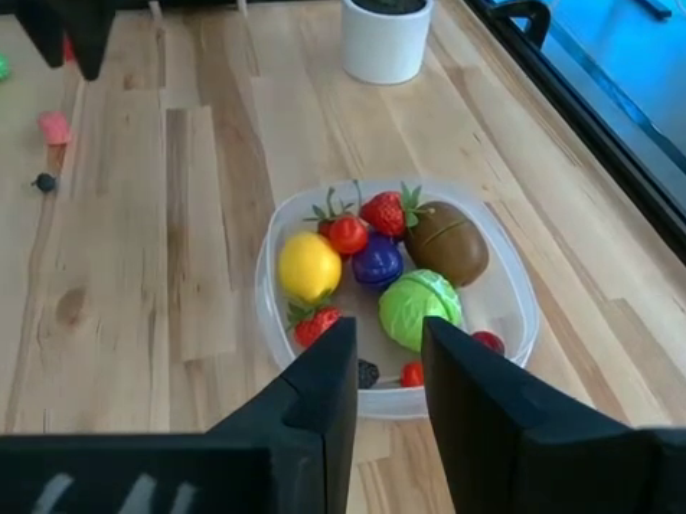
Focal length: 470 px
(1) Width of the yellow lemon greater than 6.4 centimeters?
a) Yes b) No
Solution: b
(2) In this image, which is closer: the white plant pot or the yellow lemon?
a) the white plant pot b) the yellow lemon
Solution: b
